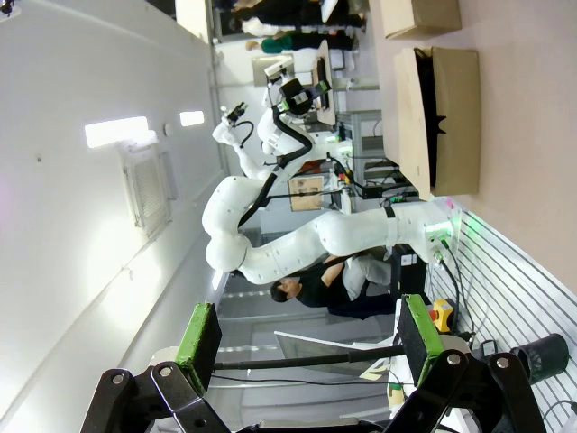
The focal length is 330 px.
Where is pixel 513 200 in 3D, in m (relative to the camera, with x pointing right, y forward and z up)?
(0.322, 0.393, 0.032)

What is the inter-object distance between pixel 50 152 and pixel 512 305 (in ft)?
7.559

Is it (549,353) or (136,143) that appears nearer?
(549,353)

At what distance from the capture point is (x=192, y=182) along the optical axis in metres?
4.155

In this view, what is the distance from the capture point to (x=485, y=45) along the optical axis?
0.381 m

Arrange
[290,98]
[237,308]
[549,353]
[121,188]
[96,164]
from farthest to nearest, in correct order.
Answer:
[237,308] → [121,188] → [96,164] → [290,98] → [549,353]

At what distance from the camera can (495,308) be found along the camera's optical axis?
65.9 centimetres

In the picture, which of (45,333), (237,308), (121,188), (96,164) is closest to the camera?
(45,333)

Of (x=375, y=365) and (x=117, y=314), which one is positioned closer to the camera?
(x=375, y=365)

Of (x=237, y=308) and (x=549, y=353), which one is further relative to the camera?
(x=237, y=308)

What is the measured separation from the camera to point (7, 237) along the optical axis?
1.261m

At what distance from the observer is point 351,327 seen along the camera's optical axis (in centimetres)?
410.5

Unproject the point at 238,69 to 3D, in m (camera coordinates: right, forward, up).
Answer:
(-0.931, 5.678, 2.878)

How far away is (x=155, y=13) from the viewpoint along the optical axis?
305.4cm

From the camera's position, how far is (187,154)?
4.086 m

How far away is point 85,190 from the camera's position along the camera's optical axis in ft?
6.506

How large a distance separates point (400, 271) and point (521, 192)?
6.465 ft

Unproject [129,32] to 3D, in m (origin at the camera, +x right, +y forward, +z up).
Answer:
(-1.527, 2.533, 1.830)

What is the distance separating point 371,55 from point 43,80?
3.608 meters

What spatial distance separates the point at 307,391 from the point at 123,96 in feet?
13.492

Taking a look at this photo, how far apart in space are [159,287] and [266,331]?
2036mm

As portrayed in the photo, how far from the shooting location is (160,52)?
128.67 inches

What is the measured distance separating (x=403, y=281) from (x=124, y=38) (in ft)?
10.479
